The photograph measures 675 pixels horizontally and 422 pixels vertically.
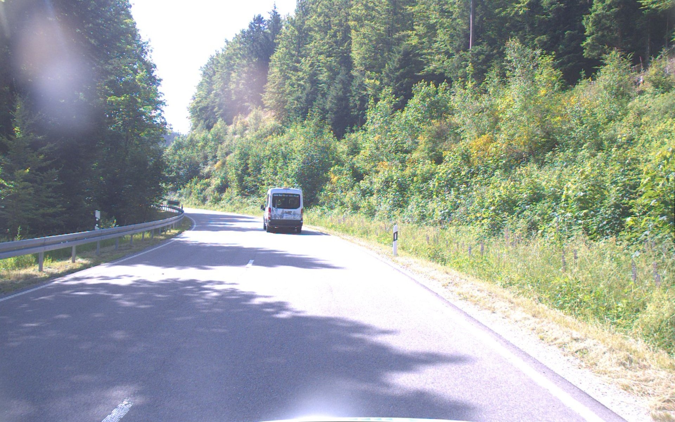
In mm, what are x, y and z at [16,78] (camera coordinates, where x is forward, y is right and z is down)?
(23217, -13343, -5034)

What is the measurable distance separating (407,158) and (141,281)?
32651mm

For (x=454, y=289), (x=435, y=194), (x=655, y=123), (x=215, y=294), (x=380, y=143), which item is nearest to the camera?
(x=215, y=294)

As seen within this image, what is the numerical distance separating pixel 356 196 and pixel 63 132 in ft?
88.4

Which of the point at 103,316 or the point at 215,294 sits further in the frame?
the point at 215,294

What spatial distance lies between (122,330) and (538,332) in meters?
5.30

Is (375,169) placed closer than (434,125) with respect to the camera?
No

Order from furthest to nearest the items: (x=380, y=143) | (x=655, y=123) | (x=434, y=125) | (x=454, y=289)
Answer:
(x=380, y=143)
(x=434, y=125)
(x=655, y=123)
(x=454, y=289)

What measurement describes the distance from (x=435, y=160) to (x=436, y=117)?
22.4ft

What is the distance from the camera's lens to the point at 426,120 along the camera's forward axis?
43324 millimetres

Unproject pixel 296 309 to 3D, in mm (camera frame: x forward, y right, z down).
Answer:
(8748, -709, 1502)

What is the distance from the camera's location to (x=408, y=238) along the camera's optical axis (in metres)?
24.5

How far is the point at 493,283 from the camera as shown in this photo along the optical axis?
13.0 metres

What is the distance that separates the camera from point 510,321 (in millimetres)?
7955

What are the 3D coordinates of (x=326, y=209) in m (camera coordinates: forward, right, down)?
(52.18, -1.57, 0.20)

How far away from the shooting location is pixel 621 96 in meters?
31.0

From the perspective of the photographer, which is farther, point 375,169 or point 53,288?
point 375,169

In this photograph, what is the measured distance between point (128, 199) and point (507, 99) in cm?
2540

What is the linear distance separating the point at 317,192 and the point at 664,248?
4812 cm

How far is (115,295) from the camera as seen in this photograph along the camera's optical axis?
33.0 feet

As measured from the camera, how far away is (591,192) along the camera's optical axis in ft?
52.5

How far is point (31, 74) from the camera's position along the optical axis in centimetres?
2469

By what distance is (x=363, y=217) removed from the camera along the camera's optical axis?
35.7 m
